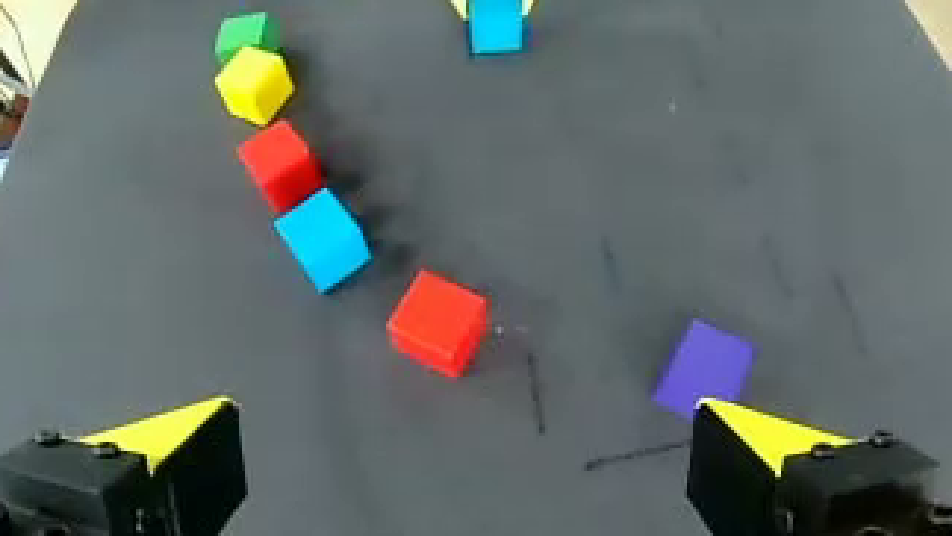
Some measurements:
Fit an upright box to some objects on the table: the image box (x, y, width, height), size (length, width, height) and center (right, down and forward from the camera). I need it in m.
1. purple cube: [654, 318, 101, 100], [0.032, 0.031, 0.031], [0.092, 0.049, 0.247] m

